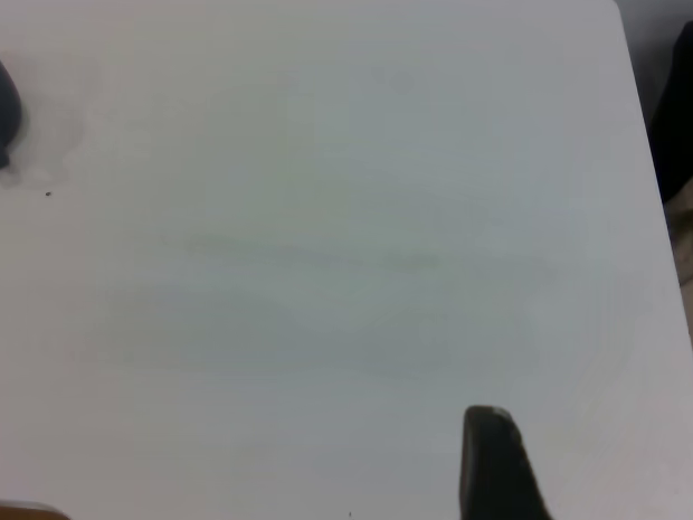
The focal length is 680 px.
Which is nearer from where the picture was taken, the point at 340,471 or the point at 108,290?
the point at 340,471

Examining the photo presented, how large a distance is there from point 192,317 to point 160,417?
0.259 feet

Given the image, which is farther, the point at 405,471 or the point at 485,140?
the point at 485,140

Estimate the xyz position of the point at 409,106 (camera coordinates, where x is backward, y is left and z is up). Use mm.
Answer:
(-637, -59, 143)

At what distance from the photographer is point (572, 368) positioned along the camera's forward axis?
50.9 cm

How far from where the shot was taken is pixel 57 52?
64.5 cm

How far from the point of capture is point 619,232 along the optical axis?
57.7 cm

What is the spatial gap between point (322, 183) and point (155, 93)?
7.13 inches

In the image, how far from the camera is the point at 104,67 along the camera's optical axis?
639mm

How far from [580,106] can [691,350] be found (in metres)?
0.25

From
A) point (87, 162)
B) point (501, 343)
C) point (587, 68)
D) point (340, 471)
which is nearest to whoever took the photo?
point (340, 471)

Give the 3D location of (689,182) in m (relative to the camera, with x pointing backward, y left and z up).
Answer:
(-0.873, -0.434, 0.098)

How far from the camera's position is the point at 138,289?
20.55 inches

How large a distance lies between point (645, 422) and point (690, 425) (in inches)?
1.28

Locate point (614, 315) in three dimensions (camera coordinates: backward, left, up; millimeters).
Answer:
(-535, -209, -44)

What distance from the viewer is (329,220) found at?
0.57 meters

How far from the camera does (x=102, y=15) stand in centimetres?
67.5

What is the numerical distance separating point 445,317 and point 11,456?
319 mm

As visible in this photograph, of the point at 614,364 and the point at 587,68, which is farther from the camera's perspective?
the point at 587,68

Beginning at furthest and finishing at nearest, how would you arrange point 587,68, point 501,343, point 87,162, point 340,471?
point 587,68, point 87,162, point 501,343, point 340,471

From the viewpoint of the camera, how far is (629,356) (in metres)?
0.52

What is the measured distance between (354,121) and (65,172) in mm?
254

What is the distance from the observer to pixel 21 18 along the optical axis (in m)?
0.67
